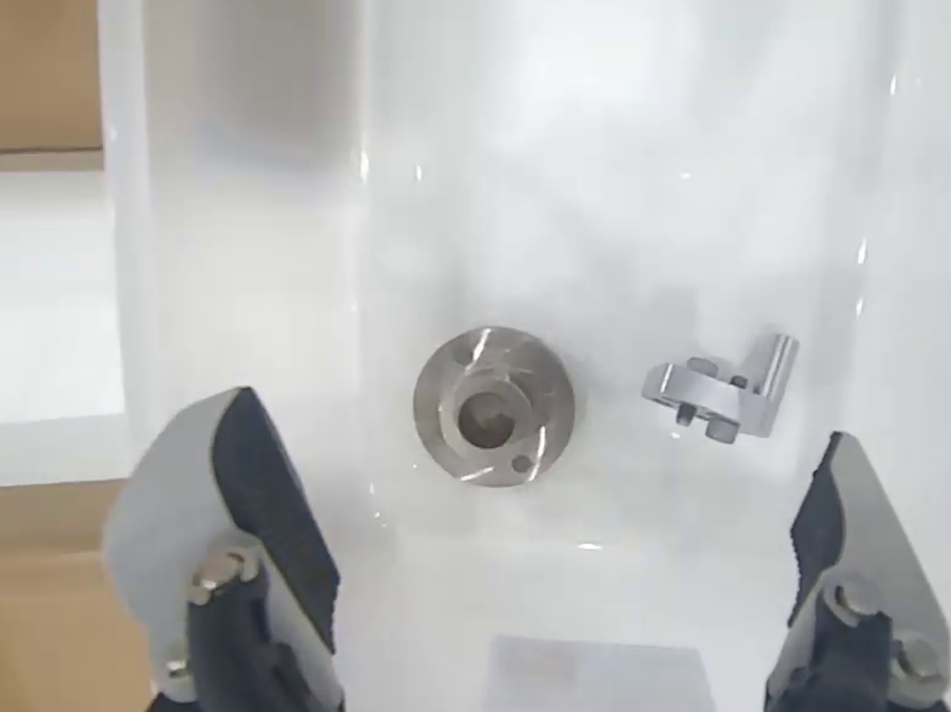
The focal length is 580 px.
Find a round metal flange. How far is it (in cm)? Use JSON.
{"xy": [494, 396], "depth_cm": 18.7}
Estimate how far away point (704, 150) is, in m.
0.182
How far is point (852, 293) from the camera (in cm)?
18.9
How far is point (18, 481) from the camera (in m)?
0.233
